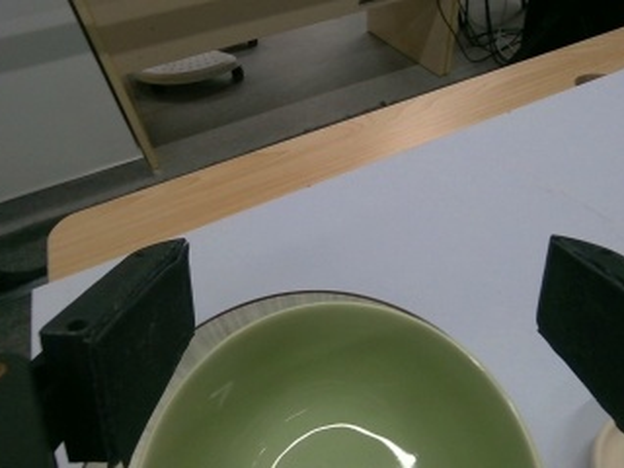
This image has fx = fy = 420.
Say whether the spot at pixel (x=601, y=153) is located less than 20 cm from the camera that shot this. no
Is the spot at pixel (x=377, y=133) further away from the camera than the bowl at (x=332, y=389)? yes
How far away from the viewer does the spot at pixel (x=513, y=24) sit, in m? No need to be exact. approx. 1.66 m
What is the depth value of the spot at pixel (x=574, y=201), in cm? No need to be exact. approx. 29 cm
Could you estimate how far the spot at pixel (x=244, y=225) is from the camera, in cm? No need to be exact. approx. 31 cm
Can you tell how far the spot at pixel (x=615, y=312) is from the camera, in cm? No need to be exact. approx. 7 cm
